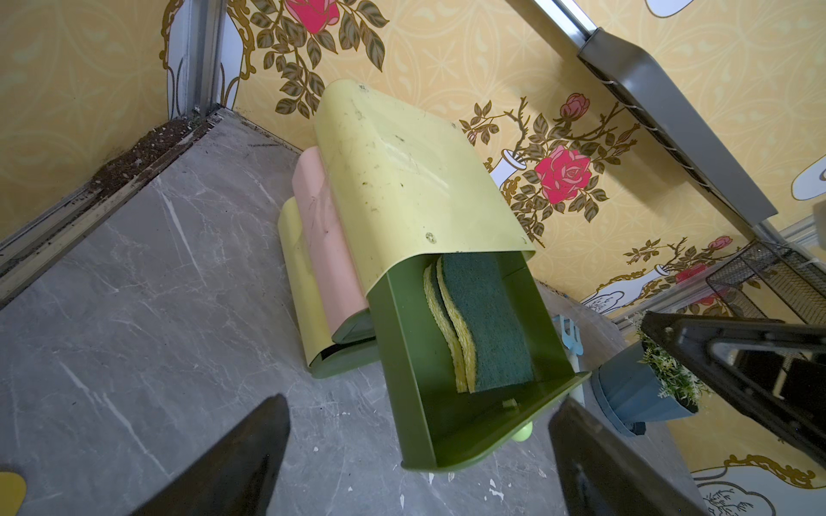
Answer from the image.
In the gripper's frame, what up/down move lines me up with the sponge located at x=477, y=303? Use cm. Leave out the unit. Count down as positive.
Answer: 8.1
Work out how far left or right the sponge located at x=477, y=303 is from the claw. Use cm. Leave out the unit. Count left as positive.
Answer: -6.1
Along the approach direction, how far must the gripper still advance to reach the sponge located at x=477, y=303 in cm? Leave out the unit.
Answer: 16.4
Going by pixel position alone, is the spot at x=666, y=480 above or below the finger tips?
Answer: below
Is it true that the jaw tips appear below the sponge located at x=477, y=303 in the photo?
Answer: yes
